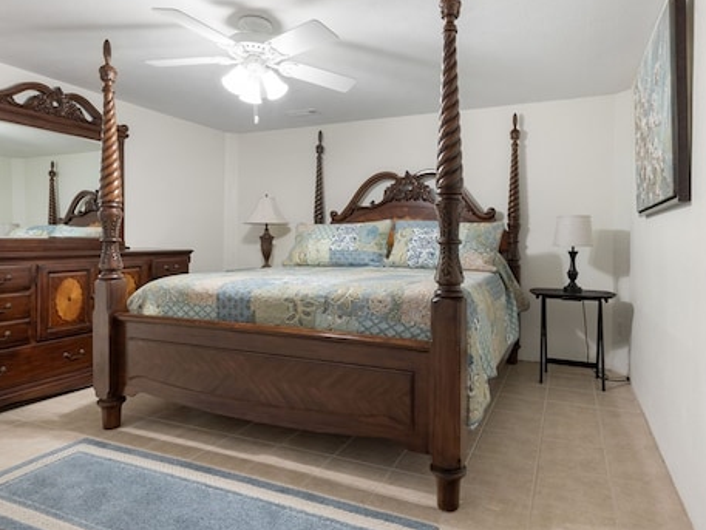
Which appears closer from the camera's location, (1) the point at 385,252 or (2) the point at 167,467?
(2) the point at 167,467

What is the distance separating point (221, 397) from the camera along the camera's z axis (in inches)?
89.4

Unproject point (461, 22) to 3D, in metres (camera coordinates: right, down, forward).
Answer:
(0.61, -1.35, 2.39)

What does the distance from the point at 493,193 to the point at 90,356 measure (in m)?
3.47

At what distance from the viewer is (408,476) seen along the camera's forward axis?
79.9 inches

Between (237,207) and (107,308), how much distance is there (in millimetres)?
2881

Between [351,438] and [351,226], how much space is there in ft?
6.26

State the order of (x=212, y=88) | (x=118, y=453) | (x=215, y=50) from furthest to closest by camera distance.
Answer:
(x=212, y=88)
(x=215, y=50)
(x=118, y=453)

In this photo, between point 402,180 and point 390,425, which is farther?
point 402,180

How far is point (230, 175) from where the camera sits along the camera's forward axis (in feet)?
17.2

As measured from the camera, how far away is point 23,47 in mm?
2895

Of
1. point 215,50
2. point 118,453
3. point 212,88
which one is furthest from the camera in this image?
point 212,88

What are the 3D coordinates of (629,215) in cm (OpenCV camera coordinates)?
(209, -37, 319)

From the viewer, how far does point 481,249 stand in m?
3.32

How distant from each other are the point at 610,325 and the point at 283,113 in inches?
137

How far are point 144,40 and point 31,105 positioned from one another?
4.05ft

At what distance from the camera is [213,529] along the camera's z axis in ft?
5.51

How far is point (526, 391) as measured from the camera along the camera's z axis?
3075 mm

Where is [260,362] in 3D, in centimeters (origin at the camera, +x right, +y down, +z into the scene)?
(-43, 46, 216)

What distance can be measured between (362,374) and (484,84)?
2519 millimetres

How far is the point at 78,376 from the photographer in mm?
3289

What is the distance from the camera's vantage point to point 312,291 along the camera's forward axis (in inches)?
84.1

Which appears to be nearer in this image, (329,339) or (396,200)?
(329,339)
